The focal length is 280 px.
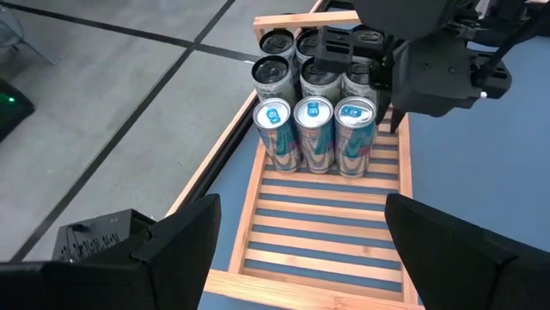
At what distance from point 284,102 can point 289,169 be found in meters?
0.125

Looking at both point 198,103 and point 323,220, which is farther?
point 198,103

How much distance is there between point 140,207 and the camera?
5.012 ft

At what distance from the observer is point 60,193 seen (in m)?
1.701

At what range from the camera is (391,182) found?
435 mm

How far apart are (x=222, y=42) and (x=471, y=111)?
1.957 metres

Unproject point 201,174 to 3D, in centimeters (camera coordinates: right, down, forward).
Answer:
(-13.7, 3.1, 50.1)

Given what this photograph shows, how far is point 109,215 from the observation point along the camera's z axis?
0.842 meters

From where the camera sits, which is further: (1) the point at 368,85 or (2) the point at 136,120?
(2) the point at 136,120

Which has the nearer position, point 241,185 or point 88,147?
point 241,185

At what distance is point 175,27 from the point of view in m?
2.332

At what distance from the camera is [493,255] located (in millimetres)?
60

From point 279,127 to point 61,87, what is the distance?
2.639 m

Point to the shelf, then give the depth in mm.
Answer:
(331, 216), 429 mm

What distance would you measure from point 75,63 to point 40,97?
1.315ft

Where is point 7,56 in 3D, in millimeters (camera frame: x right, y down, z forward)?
(-2603, -968, 2655)

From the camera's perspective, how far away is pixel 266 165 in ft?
1.625

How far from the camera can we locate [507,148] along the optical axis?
1.406 ft
